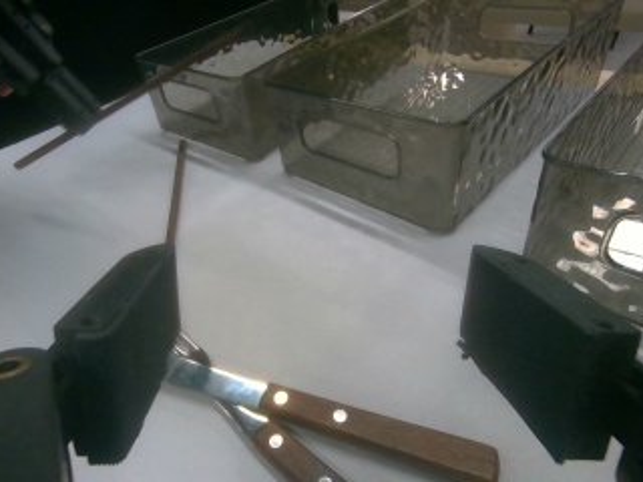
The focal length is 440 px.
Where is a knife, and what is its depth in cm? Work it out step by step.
Location: (449, 454)
Opposite edges: (328, 434), (338, 403)
Span in pixels = √((338 - 328)² + (434 - 403)²) = 33 px
True span ≈ 1.3 cm
Distance from the camera = focal length · true span / span in pixels = 440 · 1.3 / 33 = 17.3 cm
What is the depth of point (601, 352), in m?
0.065
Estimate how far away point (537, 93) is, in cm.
28.5
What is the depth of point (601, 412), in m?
0.068
